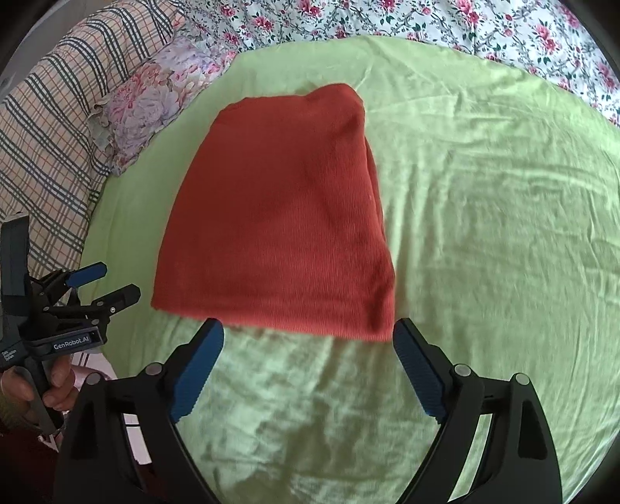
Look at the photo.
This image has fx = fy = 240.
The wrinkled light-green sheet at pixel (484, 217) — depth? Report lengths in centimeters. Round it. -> 19 centimeters.
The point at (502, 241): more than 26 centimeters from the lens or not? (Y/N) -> N.
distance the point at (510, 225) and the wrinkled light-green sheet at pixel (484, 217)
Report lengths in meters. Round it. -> 0.03 meters.
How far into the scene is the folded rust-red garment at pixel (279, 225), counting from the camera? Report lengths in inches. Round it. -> 8 inches.
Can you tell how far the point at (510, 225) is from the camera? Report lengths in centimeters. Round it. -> 17 centimeters.
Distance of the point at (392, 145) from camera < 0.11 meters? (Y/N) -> N.
